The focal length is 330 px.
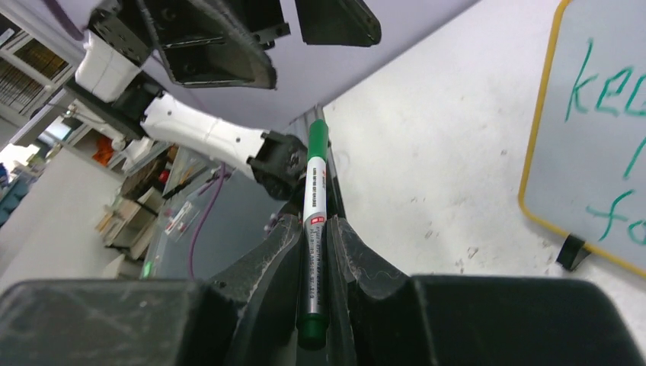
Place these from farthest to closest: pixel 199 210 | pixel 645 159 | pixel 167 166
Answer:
1. pixel 167 166
2. pixel 199 210
3. pixel 645 159

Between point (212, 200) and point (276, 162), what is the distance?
387 millimetres

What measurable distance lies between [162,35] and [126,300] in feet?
0.631

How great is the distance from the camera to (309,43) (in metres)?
0.236

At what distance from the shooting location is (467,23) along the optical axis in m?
0.632

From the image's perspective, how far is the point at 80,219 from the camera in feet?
7.543

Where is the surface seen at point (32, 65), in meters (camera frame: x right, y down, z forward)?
(-1.942, -0.784, 2.202)

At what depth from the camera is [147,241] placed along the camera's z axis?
225.7 centimetres

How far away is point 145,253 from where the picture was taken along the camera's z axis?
2249 millimetres

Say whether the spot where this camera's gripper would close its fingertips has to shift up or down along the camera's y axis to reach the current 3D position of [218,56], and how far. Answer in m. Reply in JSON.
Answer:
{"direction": "up", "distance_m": 0.086}

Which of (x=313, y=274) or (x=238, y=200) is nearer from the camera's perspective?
(x=313, y=274)

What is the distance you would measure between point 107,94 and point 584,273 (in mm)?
610

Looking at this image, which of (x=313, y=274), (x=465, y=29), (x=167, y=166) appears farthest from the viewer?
(x=167, y=166)

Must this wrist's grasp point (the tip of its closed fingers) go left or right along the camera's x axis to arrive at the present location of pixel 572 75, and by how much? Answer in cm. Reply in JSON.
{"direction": "right", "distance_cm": 20.4}

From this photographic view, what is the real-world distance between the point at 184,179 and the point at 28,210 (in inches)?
72.28

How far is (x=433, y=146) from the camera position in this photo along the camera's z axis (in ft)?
1.660

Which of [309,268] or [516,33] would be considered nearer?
[309,268]

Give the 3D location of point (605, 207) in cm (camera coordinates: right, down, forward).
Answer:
(23.8, 2.1, 27.2)

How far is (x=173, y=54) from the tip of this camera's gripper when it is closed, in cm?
13.0

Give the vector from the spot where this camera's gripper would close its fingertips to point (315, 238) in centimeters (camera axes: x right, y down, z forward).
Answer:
(0.1, 0.3, -2.1)

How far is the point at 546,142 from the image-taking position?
29.8 cm

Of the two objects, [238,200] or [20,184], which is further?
[20,184]

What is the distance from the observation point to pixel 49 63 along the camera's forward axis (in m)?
2.245

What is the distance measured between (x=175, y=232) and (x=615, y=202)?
32.77 inches

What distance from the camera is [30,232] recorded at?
2051 mm

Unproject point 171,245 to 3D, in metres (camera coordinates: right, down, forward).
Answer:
(-0.373, 0.158, 0.821)

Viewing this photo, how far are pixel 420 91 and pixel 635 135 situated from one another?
1.271 feet
